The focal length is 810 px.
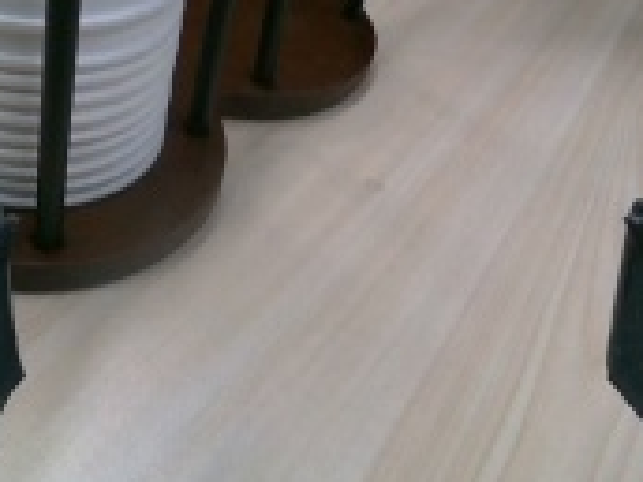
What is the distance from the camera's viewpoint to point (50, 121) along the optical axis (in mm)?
163

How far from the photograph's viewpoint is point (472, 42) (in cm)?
34.4

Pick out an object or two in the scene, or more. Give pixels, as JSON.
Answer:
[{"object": "stacked rims", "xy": [28, 87]}]

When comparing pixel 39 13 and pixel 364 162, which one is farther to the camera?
pixel 364 162

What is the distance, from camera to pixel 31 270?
0.192m

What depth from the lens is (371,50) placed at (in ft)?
0.987

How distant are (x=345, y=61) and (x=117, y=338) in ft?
0.466

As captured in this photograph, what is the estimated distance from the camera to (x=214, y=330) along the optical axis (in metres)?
0.205

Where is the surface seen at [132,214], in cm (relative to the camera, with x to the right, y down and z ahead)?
(-5.0, -0.7, 21.0)

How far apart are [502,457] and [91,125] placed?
0.126 meters

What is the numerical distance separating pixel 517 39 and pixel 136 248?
0.220 meters

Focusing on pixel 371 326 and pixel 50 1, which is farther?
pixel 371 326

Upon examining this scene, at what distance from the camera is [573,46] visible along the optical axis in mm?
361

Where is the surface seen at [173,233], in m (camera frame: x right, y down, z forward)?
(-0.039, -0.002, 0.211)

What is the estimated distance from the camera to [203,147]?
238 mm

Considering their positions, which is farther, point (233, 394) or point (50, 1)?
point (233, 394)

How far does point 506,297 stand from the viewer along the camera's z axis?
240 millimetres

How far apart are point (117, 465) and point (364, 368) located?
67 mm
